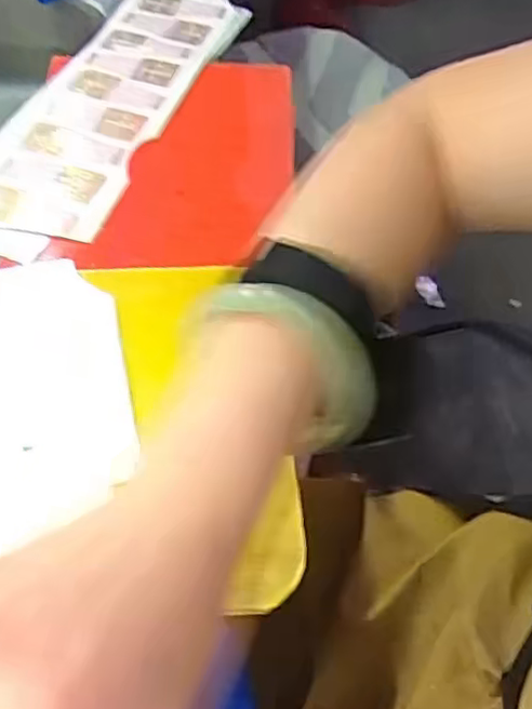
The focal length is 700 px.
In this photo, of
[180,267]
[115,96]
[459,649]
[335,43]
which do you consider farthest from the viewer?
[335,43]

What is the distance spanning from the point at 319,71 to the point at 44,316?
760 millimetres

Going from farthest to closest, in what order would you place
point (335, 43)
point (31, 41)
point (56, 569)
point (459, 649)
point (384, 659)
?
point (335, 43), point (31, 41), point (384, 659), point (459, 649), point (56, 569)

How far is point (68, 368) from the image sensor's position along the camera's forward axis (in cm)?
43.9

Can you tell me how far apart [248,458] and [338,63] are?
100.5 centimetres

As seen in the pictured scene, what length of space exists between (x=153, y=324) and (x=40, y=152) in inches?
8.08

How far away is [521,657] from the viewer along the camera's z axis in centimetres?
36.9

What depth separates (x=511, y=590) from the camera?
1.280ft

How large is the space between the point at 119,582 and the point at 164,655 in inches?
0.92

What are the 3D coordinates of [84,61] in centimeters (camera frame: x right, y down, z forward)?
(-16.7, -26.8, 64.5)

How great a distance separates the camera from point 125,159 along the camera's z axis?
22.47 inches

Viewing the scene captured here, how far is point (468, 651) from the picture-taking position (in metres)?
0.380

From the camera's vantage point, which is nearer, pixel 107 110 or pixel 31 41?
pixel 107 110

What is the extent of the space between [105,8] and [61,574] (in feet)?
2.261

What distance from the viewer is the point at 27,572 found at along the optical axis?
0.188 metres

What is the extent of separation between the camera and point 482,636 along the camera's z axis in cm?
37.8

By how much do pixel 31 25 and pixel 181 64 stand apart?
8.81 inches

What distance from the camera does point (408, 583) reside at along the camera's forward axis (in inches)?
17.69

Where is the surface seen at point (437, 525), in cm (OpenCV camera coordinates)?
(13.0, 13.2, 53.5)

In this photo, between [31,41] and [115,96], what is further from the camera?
[31,41]

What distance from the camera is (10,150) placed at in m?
0.569

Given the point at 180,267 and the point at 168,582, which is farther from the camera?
the point at 180,267

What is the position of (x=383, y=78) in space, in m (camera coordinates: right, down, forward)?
(0.186, -0.442, 1.157)
